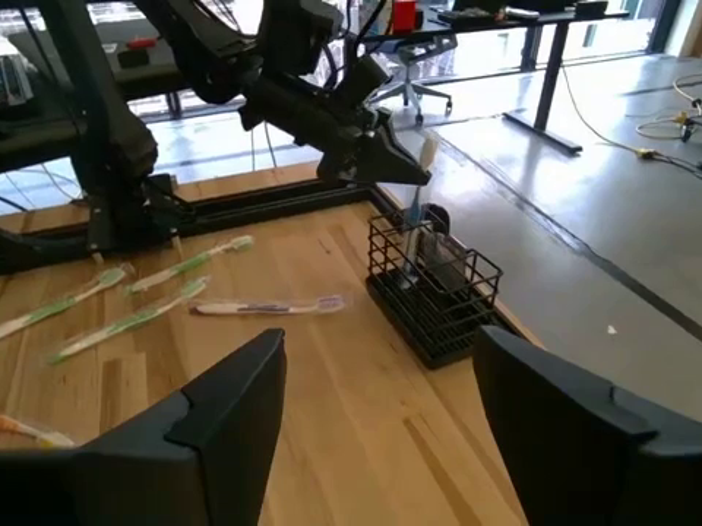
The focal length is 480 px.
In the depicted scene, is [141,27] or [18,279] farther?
[141,27]

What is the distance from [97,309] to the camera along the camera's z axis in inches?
22.66

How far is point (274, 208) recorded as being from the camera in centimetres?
74.6

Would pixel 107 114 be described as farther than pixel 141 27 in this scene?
No

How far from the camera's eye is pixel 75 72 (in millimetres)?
544

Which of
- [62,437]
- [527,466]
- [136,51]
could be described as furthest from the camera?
[136,51]

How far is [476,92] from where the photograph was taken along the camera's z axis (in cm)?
396.6

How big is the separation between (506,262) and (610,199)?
89.1 cm

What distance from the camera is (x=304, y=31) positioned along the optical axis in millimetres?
440

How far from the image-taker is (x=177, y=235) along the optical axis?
2.289 feet

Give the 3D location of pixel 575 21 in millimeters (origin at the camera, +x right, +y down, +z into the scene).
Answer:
(1202, -1299, 2540)

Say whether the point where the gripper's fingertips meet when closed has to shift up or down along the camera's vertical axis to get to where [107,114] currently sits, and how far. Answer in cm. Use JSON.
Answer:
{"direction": "up", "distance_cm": 20.0}

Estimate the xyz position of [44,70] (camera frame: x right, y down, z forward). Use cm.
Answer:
(-65.8, -41.3, 99.3)

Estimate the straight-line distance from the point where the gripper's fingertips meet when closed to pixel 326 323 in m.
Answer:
0.449

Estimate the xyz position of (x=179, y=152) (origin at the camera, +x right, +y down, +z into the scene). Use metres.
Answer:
(-1.140, -0.732, 3.108)

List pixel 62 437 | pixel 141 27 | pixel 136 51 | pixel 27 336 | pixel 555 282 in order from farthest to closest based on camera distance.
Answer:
pixel 555 282
pixel 141 27
pixel 136 51
pixel 27 336
pixel 62 437

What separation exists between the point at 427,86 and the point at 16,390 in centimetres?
372.7

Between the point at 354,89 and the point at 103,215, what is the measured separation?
0.453 metres

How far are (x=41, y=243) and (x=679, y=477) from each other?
0.759 meters

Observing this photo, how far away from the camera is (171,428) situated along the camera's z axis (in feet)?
0.201

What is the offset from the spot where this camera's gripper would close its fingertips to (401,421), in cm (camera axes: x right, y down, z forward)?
(3.8, 13.0, 33.4)

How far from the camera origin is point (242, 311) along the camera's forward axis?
1.863 feet

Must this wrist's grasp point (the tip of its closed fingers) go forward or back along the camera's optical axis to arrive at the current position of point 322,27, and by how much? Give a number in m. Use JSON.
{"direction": "forward", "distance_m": 0.329}

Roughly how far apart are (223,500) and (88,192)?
66.7 centimetres

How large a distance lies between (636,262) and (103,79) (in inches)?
87.00

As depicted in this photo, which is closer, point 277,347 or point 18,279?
point 277,347

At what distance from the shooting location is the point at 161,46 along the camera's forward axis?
105.4 centimetres
